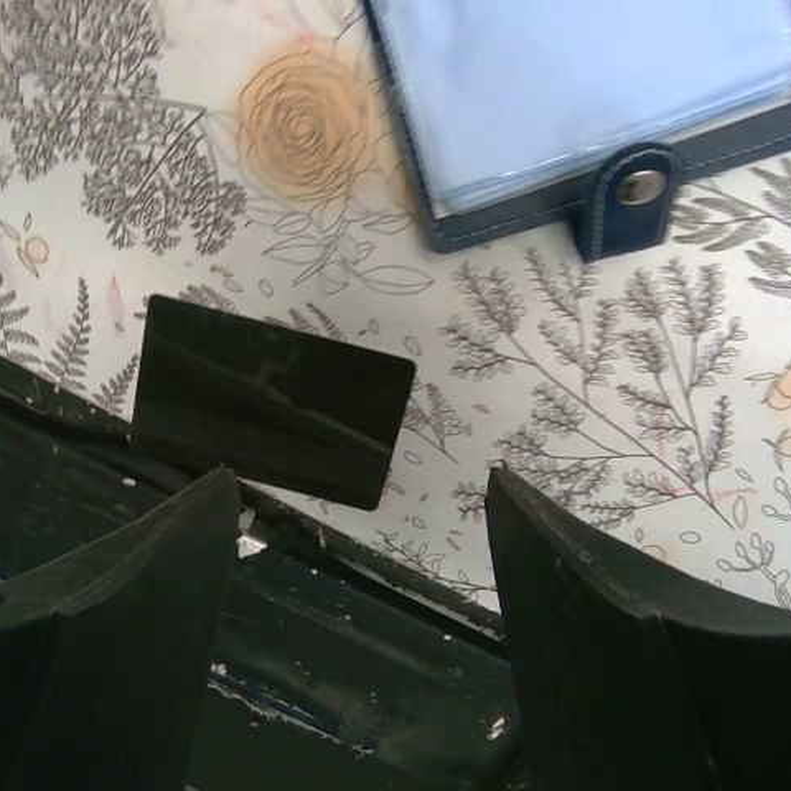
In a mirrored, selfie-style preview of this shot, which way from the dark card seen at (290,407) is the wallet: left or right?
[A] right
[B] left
[B] left
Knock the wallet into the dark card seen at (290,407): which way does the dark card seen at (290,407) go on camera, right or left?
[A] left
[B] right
[A] left
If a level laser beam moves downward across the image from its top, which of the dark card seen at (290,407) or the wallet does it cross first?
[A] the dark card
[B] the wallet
[B] the wallet
